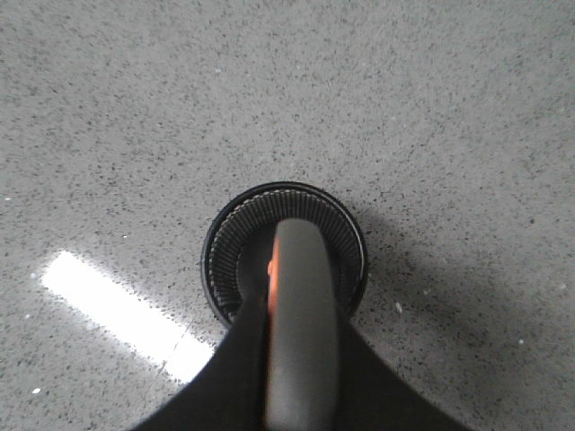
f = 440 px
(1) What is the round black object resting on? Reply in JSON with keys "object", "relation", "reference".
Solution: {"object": "round black container", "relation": "on", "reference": "grey surface"}
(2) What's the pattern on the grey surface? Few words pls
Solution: small dark and light speckles
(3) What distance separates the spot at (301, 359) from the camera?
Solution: From where the picture was taken, the spot at (301, 359) is about 74 millimetres away.
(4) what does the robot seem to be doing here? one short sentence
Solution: The gripper seems to be reaching for or placing something at the round black container.
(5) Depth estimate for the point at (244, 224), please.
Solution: The distance between the lens and the point at (244, 224) is 262 millimetres.
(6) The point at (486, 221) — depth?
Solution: From the viewpoint of this photo, the point at (486, 221) is 330 millimetres away.
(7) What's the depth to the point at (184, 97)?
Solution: The point at (184, 97) is at a depth of 355 millimetres.
